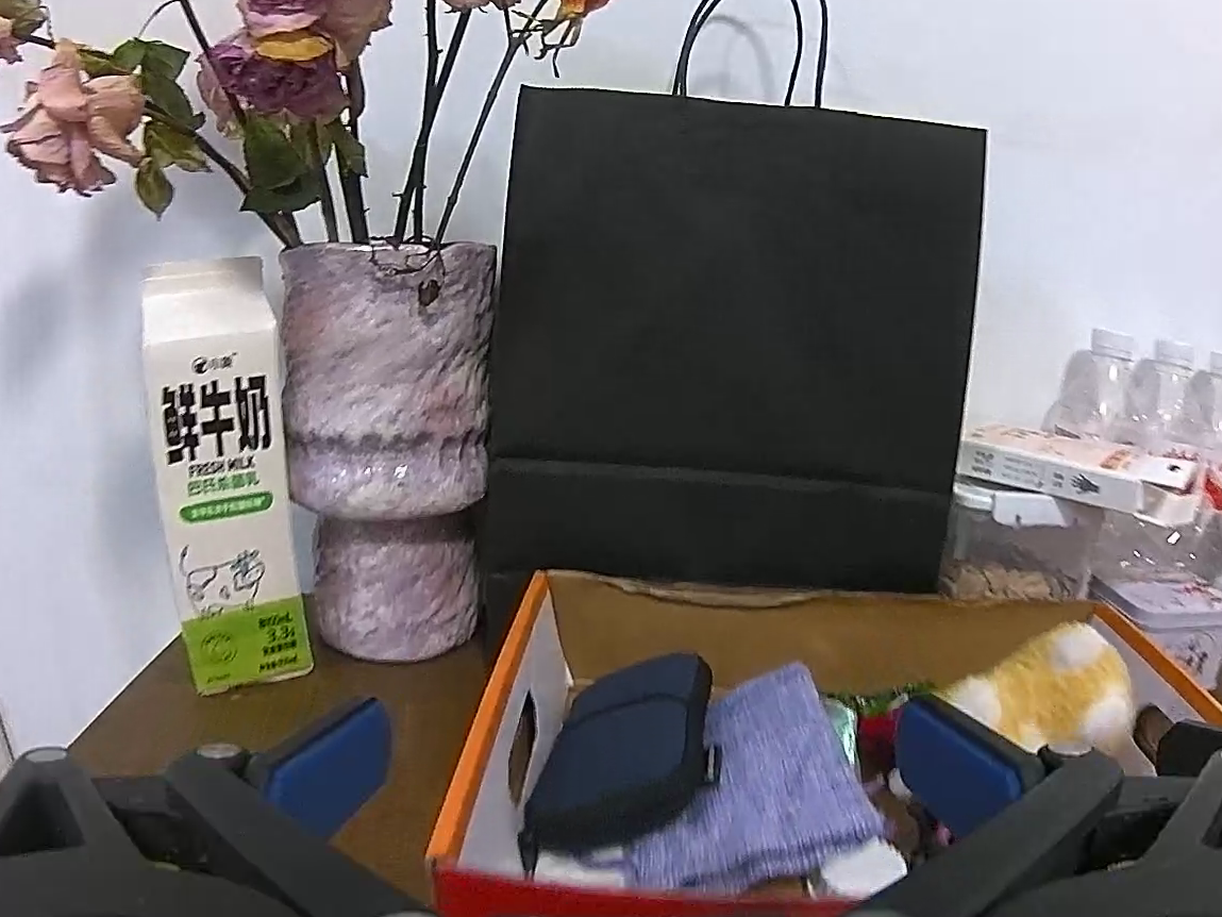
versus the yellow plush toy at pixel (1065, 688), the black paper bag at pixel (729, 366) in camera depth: farther
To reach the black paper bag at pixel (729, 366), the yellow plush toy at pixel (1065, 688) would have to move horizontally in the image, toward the left.
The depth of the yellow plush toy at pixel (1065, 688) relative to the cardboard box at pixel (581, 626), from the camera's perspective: closer.
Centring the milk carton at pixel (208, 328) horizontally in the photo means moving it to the right.
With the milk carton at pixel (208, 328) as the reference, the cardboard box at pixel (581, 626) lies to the right in the picture.
